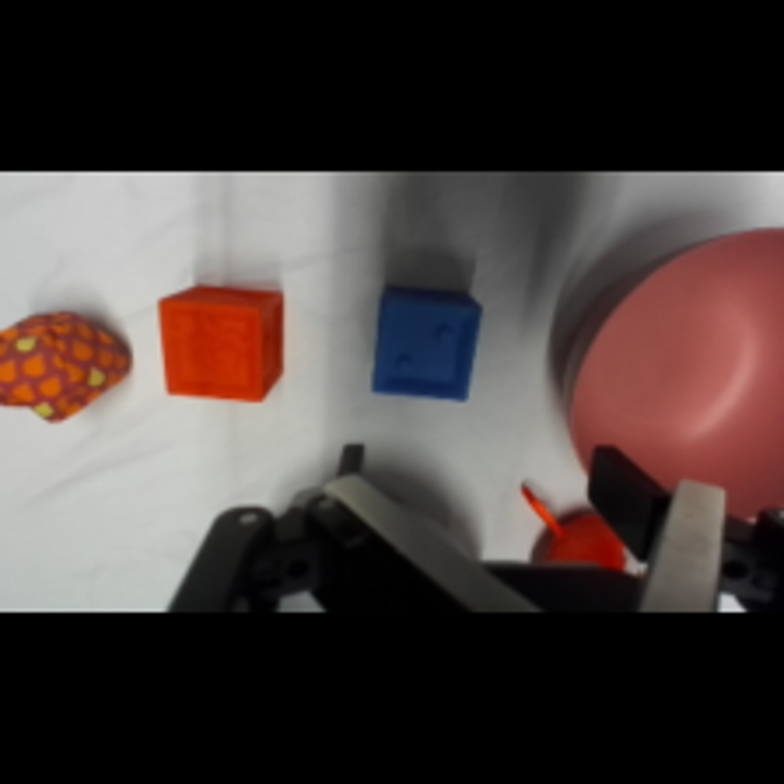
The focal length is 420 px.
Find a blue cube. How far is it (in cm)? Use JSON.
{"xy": [428, 341], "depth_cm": 23.9}
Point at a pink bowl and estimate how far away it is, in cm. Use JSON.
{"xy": [691, 358], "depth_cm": 28.7}
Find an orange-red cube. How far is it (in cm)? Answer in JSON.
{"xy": [222, 341], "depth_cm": 23.9}
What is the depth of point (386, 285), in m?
0.275
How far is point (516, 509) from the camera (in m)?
0.333
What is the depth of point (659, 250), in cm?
26.7
